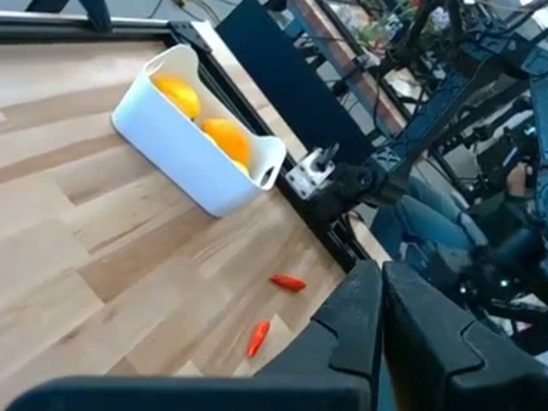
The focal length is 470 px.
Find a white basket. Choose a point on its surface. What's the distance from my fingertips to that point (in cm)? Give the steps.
Where the fingertips would meet: pixel (385, 285), depth: about 11.0 cm
White basket: pixel (169, 138), depth: about 52.2 cm
Ahead = object depth - fingertip depth = 52.2 - 11.0 = 41.2 cm
Right of the fingertips: about -20.5 cm
Down from the fingertips: about -9.4 cm
Straight-line distance = sqrt(ahead^2 + right^2 + down^2) = sqrt(41.2^2 + (-20.5)^2 + (-9.4)^2) = 47.0 cm
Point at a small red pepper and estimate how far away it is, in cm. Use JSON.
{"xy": [261, 330], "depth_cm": 53.5}
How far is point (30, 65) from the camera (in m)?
0.48
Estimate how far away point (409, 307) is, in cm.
8.0
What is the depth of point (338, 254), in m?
0.77
